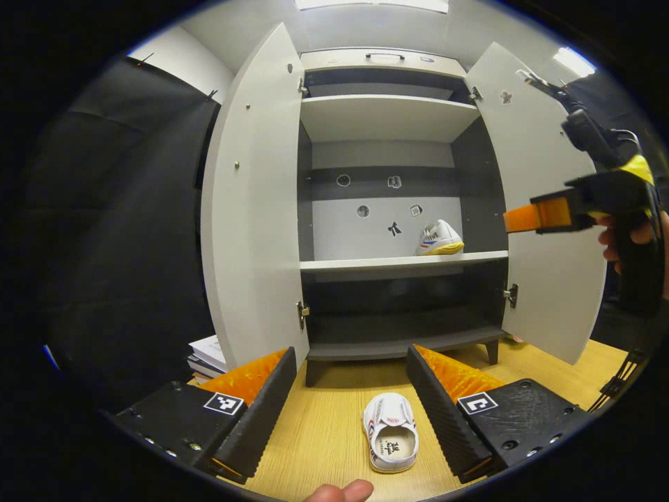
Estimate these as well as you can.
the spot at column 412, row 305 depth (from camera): 62.2 cm.
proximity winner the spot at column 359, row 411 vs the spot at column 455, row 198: The spot at column 359, row 411.
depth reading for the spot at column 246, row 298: 22.0 cm.
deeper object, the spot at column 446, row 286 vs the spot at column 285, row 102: The spot at column 446, row 286.
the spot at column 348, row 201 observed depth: 65.9 cm.
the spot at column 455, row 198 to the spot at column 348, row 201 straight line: 34.5 cm.
